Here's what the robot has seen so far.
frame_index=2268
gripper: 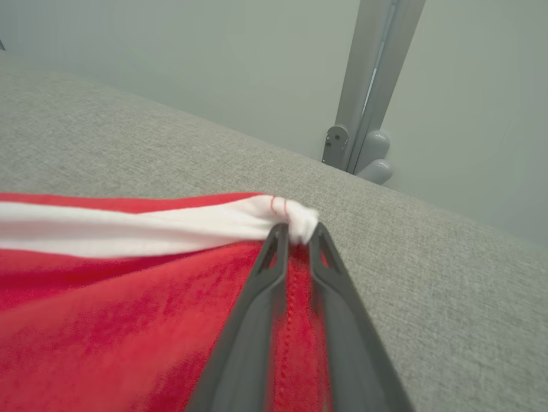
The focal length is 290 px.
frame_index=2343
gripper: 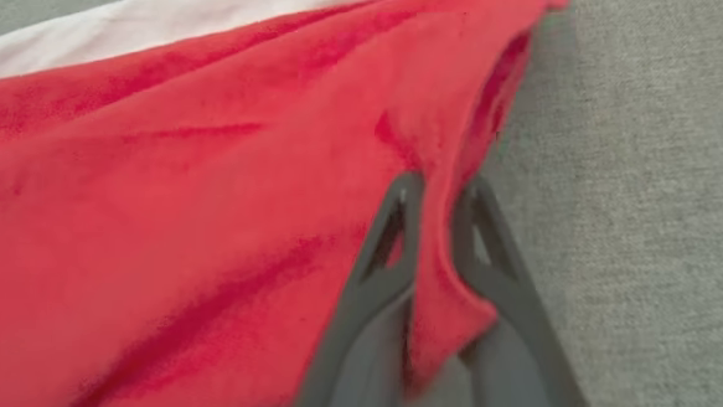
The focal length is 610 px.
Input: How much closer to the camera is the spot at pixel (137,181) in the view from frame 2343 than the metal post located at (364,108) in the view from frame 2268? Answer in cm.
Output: 26.2 centimeters.
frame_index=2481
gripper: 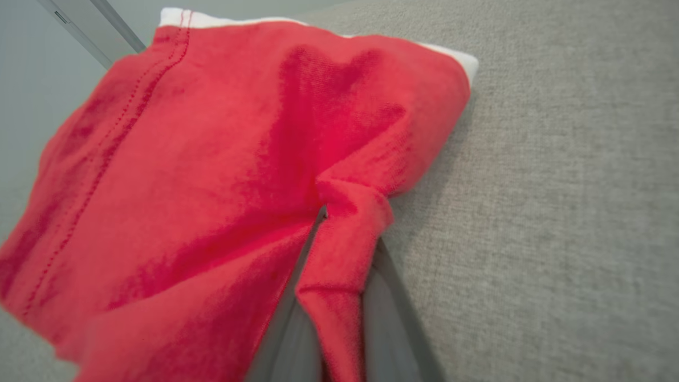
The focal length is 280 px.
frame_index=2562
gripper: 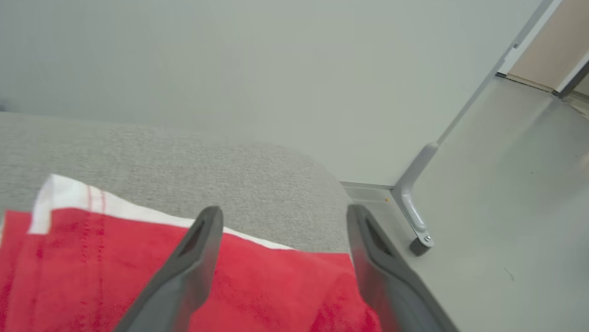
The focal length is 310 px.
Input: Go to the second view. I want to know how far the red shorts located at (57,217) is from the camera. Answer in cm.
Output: Approximately 14.9 centimeters.
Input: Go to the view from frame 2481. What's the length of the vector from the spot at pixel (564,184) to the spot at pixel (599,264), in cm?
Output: Approximately 2.5 centimeters.
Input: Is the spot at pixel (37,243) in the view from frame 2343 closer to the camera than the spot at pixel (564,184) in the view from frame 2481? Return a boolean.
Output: False
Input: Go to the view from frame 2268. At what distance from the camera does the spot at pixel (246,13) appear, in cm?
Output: Approximately 40.3 centimeters.
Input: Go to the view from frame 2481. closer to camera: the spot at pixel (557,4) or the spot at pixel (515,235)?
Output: The spot at pixel (515,235).
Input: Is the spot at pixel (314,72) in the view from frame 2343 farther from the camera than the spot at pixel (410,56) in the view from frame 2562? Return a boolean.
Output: False
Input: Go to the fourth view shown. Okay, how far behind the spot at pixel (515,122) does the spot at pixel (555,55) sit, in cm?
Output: Approximately 85.4 centimeters.
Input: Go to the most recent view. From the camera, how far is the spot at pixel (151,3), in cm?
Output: Approximately 45.4 centimeters.
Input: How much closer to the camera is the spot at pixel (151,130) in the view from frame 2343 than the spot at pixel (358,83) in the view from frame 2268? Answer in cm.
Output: 23.8 centimeters.
